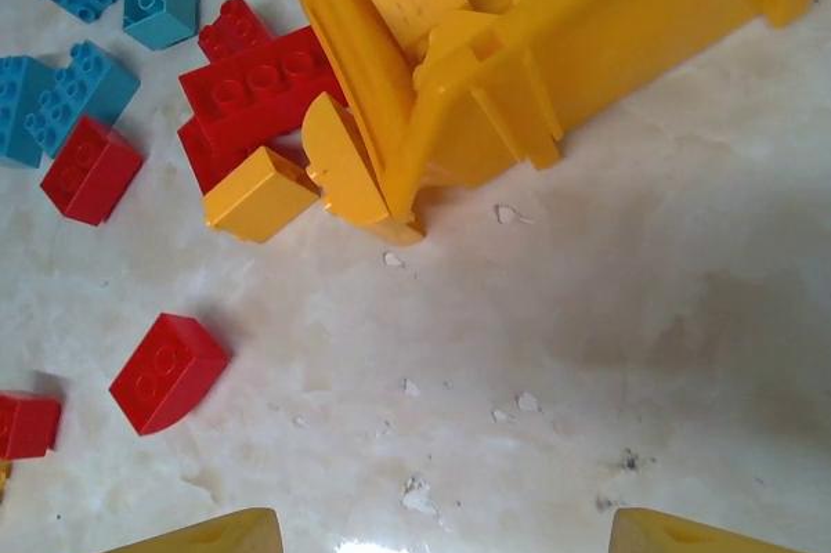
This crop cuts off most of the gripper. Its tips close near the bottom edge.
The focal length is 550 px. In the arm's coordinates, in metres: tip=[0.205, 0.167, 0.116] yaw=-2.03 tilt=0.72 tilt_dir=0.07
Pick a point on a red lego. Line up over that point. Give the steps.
Red lego: at (176, 364)
Going straight down, the gripper lands at: (567, 473)
Offset right in the image ≈ -0.166 m
Offset up in the image ≈ 0.043 m
Image right, in the arm's axes = (cos(yaw), sin(yaw)) = (cos(-2.03), sin(-2.03)) = (-0.443, -0.896)
Image up, in the arm's axes = (-sin(yaw), cos(yaw)) = (0.896, -0.443)
Move = offset right * image right + offset up * image up = -0.166 * (-0.443, -0.896) + 0.043 * (0.896, -0.443) = (0.112, 0.130) m
Target = tip + move = (0.205, 0.167) + (0.112, 0.130) = (0.317, 0.297) m
Distance to move = sqrt(0.112^2 + 0.130^2) = 0.172 m
Already lined up (within 0.02 m)? 0.172 >= 0.02, so no
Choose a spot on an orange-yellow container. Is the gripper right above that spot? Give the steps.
Orange-yellow container: at (520, 67)
Going straight down, the gripper lands at: (567, 473)
Offset right in the image ≈ 0.006 m, ignoring height (the point only appears left of the landing spot because of the viewpoint)
Offset up in the image ≈ 0.110 m
Image right, in the arm's axes = (cos(yaw), sin(yaw)) = (cos(-2.03), sin(-2.03)) = (-0.443, -0.896)
Image up, in the arm's axes = (-sin(yaw), cos(yaw)) = (0.896, -0.443)
Move = offset right * image right + offset up * image up = 0.006 * (-0.443, -0.896) + 0.110 * (0.896, -0.443) = (0.096, -0.054) m
Target = tip + move = (0.205, 0.167) + (0.096, -0.054) = (0.301, 0.113) m
Distance to move = sqrt(0.096^2 + (-0.054)^2) = 0.110 m
Lined up (within 0.02 m)? 0.110 >= 0.02, so no
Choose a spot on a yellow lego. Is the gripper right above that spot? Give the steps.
Yellow lego: at (268, 191)
Going straight down, the gripper lands at: (567, 473)
Offset right in the image ≈ -0.115 m
Offset up in the image ≈ 0.113 m
Image right, in the arm's axes = (cos(yaw), sin(yaw)) = (cos(-2.03), sin(-2.03)) = (-0.443, -0.896)
Image up, in the arm's axes = (-sin(yaw), cos(yaw)) = (0.896, -0.443)
Move = offset right * image right + offset up * image up = -0.115 * (-0.443, -0.896) + 0.113 * (0.896, -0.443) = (0.152, 0.053) m
Target = tip + move = (0.205, 0.167) + (0.152, 0.053) = (0.357, 0.220) m
Distance to move = sqrt(0.152^2 + 0.053^2) = 0.161 m
Lined up (within 0.02 m)? 0.161 >= 0.02, so no
